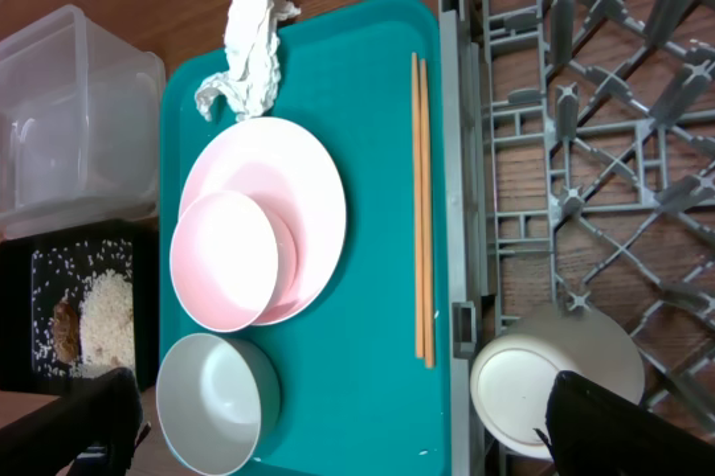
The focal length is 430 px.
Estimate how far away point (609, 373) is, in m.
0.19
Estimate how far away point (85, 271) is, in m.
0.53
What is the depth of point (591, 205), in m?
0.28
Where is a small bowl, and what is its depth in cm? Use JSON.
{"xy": [233, 258], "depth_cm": 41.7}
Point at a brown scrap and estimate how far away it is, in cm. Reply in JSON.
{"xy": [65, 321], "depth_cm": 50.6}
